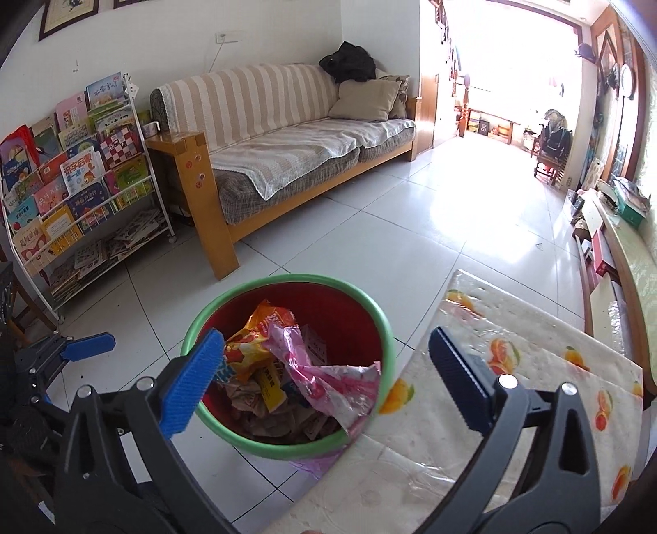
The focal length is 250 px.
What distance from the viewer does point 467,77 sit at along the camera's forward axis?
2.517 m

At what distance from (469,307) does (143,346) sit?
102.7 cm

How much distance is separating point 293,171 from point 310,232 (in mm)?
335

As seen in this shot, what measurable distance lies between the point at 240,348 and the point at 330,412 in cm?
13.4

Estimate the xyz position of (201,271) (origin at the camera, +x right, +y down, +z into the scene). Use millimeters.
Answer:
(-563, 62, 1040)

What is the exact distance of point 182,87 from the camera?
926mm

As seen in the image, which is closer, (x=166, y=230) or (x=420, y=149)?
(x=166, y=230)

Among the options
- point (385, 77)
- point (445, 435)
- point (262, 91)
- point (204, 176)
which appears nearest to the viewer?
point (445, 435)

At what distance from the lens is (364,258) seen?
108.4 cm

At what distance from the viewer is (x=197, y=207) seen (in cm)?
79.2

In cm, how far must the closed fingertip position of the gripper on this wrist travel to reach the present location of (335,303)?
21.3

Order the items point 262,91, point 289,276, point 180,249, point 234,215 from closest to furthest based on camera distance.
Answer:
point 289,276, point 234,215, point 180,249, point 262,91

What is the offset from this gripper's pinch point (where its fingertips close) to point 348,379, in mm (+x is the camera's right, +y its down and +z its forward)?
(19, 78, 89)

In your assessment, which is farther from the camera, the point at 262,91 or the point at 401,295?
the point at 262,91

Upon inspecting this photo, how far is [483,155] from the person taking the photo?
242.8 centimetres

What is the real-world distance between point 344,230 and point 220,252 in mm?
604

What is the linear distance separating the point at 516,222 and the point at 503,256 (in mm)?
487

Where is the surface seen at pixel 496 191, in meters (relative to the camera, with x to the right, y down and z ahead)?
(1.378, -0.535, 1.667)

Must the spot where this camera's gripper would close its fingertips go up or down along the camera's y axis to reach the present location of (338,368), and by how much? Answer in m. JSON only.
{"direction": "down", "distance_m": 0.071}

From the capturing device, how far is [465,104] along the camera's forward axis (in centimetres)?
278.7

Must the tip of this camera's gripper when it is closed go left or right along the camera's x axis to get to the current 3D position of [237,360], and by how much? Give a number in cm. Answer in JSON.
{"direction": "left", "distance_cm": 10.7}

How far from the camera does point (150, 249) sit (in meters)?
1.179

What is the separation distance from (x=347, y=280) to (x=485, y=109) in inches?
170.05

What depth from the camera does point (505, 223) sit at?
131.5 cm

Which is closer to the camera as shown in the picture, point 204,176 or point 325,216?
point 204,176

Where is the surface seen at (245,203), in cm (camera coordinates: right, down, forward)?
(-30.4, -20.3, 89.5)

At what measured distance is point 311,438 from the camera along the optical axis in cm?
27.0
